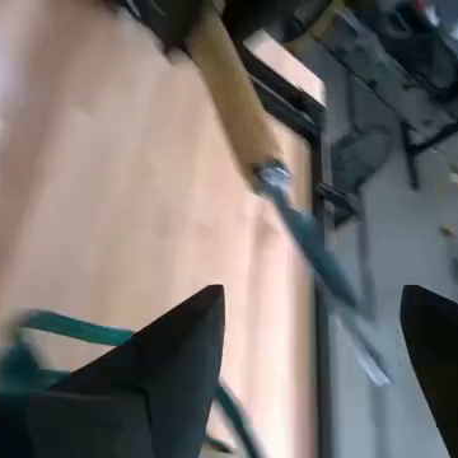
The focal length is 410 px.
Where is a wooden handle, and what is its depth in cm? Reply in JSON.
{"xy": [213, 51], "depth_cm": 16.0}
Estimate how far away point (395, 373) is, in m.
2.096
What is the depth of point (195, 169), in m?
0.468
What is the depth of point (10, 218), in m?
0.313
